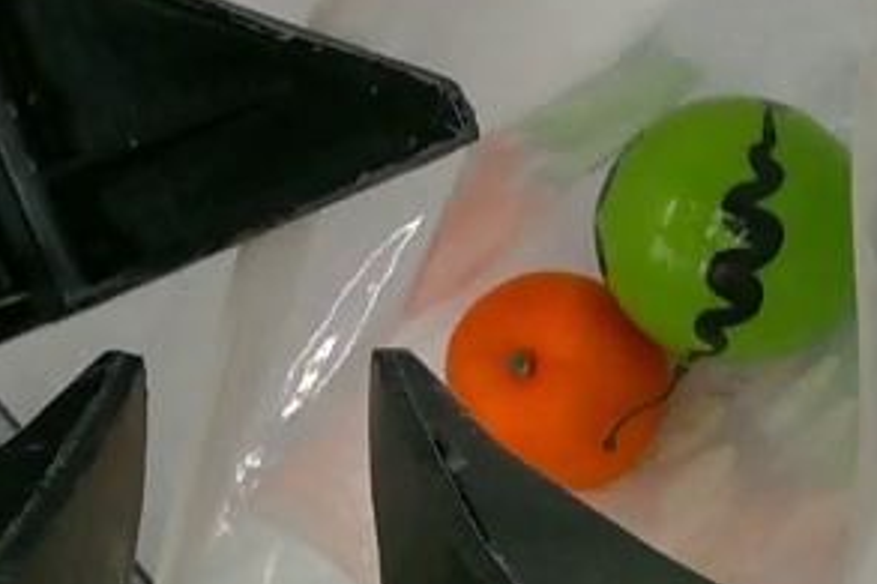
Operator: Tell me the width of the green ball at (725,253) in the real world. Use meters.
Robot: 0.072 m
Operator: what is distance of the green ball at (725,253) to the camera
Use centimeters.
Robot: 33.6 cm
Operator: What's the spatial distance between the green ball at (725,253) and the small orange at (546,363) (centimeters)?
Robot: 7.4 cm
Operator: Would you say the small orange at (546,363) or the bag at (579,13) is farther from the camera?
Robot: the bag
